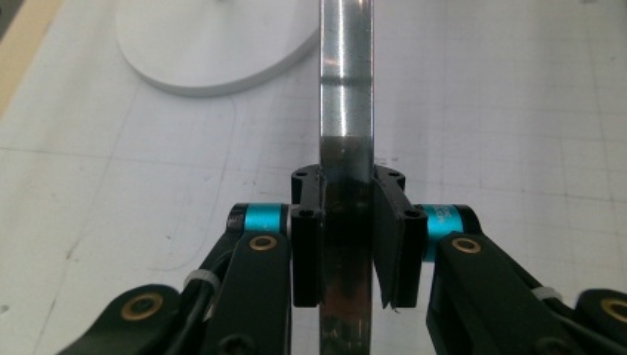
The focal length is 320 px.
### Quick one: depth of the spot at (450, 318)? Measure in cm. No need to be exact. Write numbers in words.
Seven centimetres.

### How far away does the spot at (497, 230) sit from the point where this was shot? Measure in cm. No need to be exact. Write numbers in words.
Nineteen centimetres.

### The spot at (599, 56) nearer to the lens than the spot at (22, 190)?
Yes.

